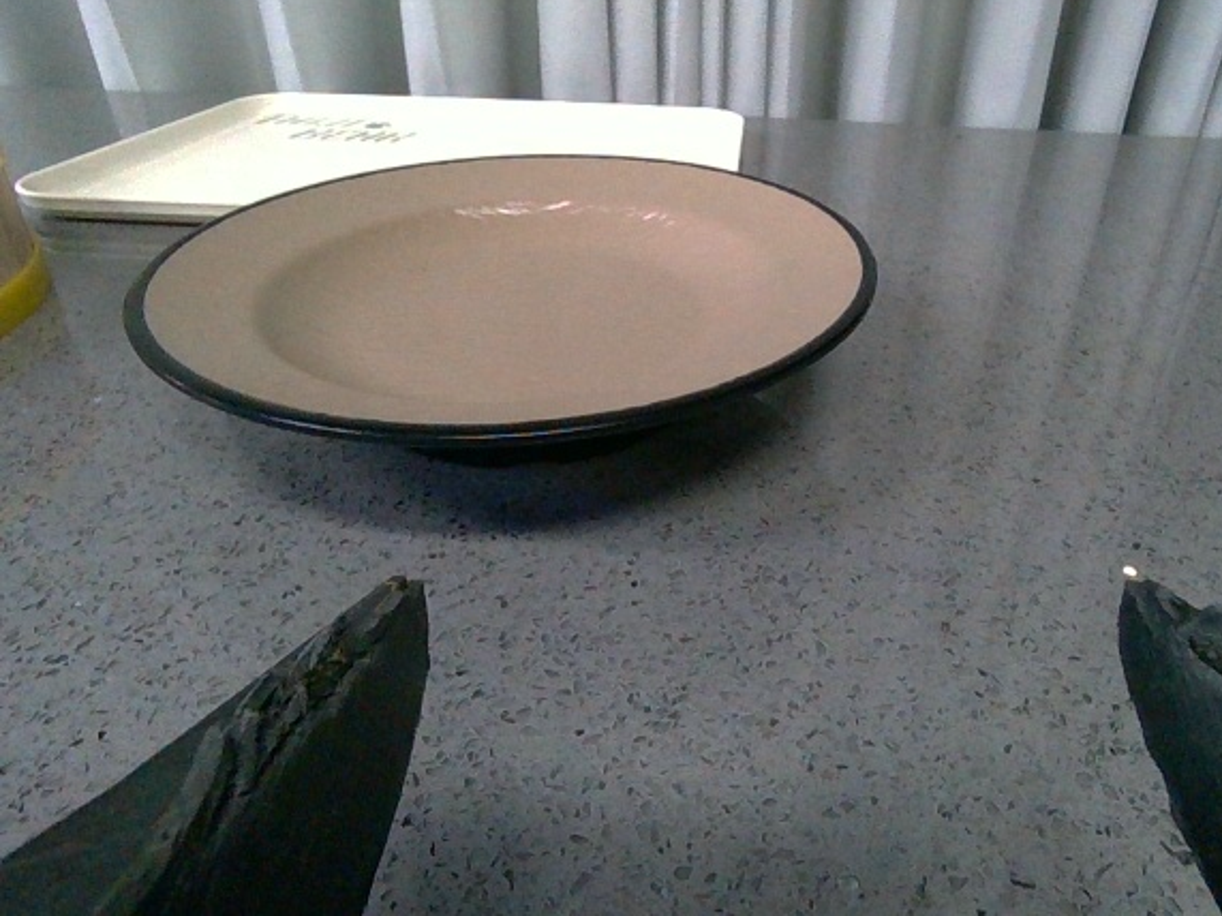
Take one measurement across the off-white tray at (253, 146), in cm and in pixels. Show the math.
Physical span: about 43.2 cm
Edges: (25, 178), (722, 111)
Span in pixels = sqrt((722 - 25)^2 + (178 - 111)^2) = 700 px
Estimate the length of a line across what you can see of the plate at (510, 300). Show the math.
Physical span: about 20.2 cm
Edges: (125, 320), (873, 284)
Span in pixels = sqrt((873 - 125)^2 + (320 - 284)^2) = 749 px
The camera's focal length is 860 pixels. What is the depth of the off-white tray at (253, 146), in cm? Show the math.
Depth = focal length * physical span / span in pixels = 860 * 43.2 / 700 = 53.1 cm
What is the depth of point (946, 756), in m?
0.17
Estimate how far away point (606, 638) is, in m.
0.19
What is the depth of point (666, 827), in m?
0.15
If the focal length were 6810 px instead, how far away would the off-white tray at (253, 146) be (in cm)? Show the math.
Depth = focal length * physical span / span in pixels = 6810 * 43.2 / 700 = 420.3 cm
